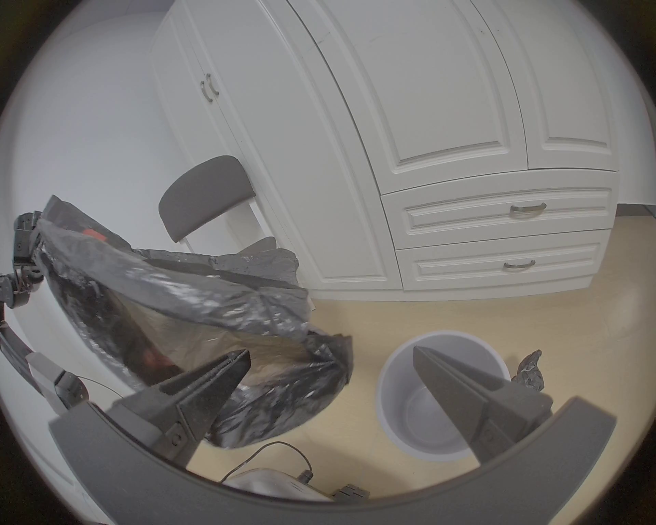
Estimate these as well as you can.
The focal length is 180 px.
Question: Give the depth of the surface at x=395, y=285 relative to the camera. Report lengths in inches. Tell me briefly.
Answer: The surface at x=395, y=285 sits about 25.4 inches away.

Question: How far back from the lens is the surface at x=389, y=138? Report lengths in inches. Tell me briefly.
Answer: 14.2 inches or so.

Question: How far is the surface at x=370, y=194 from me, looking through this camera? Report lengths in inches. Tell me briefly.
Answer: The surface at x=370, y=194 sits about 18.6 inches away.

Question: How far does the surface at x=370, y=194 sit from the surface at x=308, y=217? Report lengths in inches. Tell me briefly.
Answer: Straight line: 9.4 inches.

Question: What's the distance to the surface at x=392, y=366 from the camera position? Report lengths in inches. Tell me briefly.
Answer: Close to 11.9 inches.

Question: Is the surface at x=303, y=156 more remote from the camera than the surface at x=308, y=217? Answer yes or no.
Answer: no

